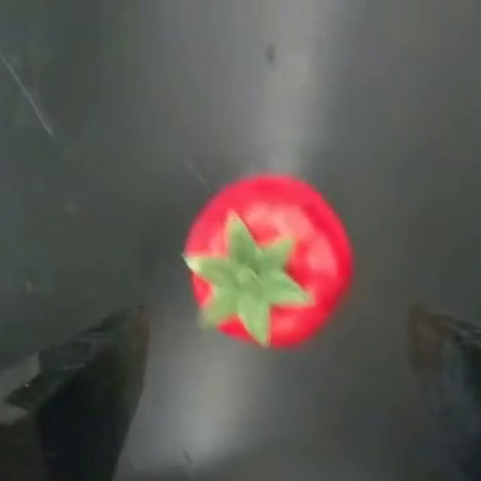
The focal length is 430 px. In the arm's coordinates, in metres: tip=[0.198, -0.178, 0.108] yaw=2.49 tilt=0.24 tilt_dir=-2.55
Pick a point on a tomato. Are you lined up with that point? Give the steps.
Tomato: pixel (267, 259)
Spot straight below the gripper: (259, 281)
Offset right in the picture ~ 0.003 m
Offset up in the picture ~ 0.008 m
Picture right, in the arm's axes = (cos(yaw), sin(yaw)) = (cos(2.49), sin(2.49)) = (-0.795, 0.606)
Picture up, in the arm's axes = (-sin(yaw), cos(yaw)) = (-0.606, -0.795)
Move = offset right * picture right + offset up * picture up = 0.003 * (-0.795, 0.606) + 0.008 * (-0.606, -0.795) = (-0.007, -0.005) m
Target = tip + move = (0.198, -0.178) + (-0.007, -0.005) = (0.191, -0.183) m
Distance to move = sqrt((-0.007)**2 + (-0.005)**2) = 0.009 m
Lined up (within 0.02 m)? 0.009 < 0.02, so yes
